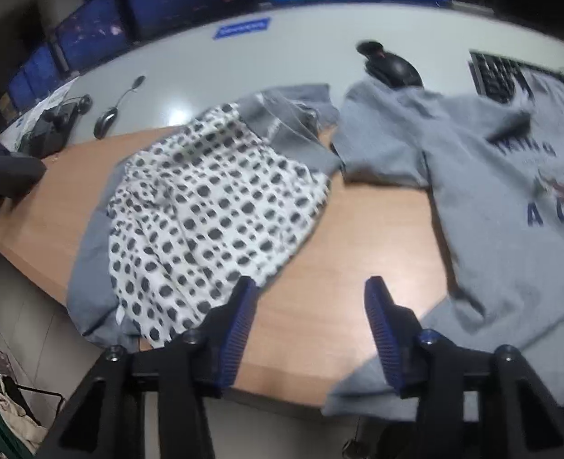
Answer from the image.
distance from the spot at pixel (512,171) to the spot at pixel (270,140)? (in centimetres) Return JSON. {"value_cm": 32.4}
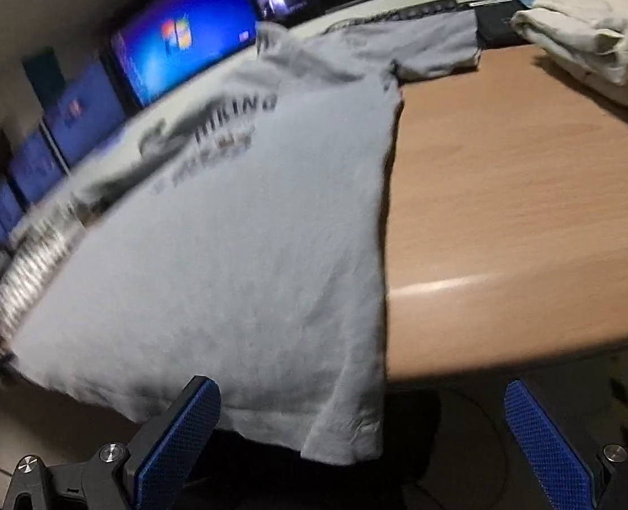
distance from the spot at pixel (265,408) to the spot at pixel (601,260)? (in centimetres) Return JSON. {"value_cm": 15.2}
